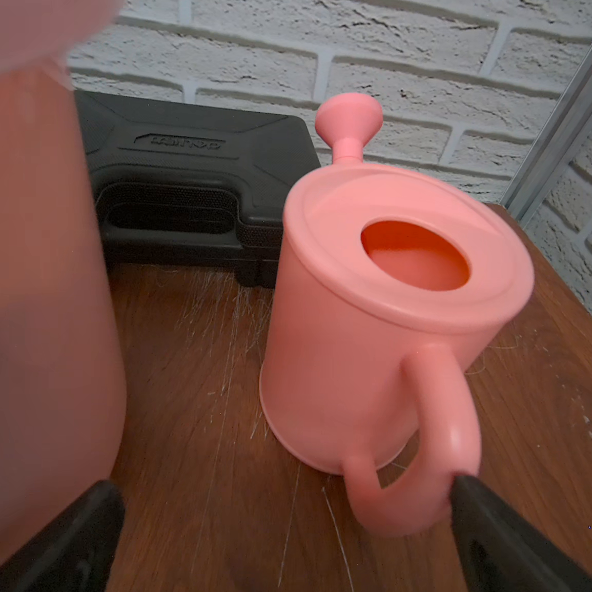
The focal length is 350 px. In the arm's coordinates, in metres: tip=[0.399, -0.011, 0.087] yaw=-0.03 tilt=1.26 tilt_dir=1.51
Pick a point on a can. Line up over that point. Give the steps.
Can: pixel (349, 341)
Spot straight below the gripper: (270, 564)
Gap right in the image ≈ 0.018 m
Gap up in the image ≈ 0.040 m
Image right, in the arm's axes = (cos(yaw), sin(yaw)) = (cos(-0.03), sin(-0.03)) = (1.000, -0.030)
Image up, in the arm's axes = (-sin(yaw), cos(yaw)) = (0.030, 1.000)
Move = gap right × image right + gap up × image up = 0.018 × (1.000, -0.030) + 0.040 × (0.030, 1.000) = (0.019, 0.039) m
New position = tip + move = (0.399, -0.011) + (0.019, 0.039) = (0.418, 0.028) m
Distance to move = √(0.019² + 0.039²) = 0.043 m
Lined up to begin with (within 0.02 m)? 0.043 ≥ 0.02, so no
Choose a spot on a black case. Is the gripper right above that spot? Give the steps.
Black case: pixel (184, 175)
Spot straight below the gripper: (270, 564)
Gap right in the image ≈ -0.073 m
Gap up in the image ≈ 0.199 m
Image right, in the arm's axes = (cos(yaw), sin(yaw)) = (cos(-0.03), sin(-0.03)) = (1.000, -0.030)
Image up, in the arm's axes = (-sin(yaw), cos(yaw)) = (0.030, 1.000)
Move = gap right × image right + gap up × image up = -0.073 × (1.000, -0.030) + 0.199 × (0.030, 1.000) = (-0.067, 0.201) m
New position = tip + move = (0.399, -0.011) + (-0.067, 0.201) = (0.332, 0.190) m
Distance to move = √((-0.067)² + 0.201²) = 0.212 m
Lined up (within 0.02 m)? 0.212 ≥ 0.02, so no
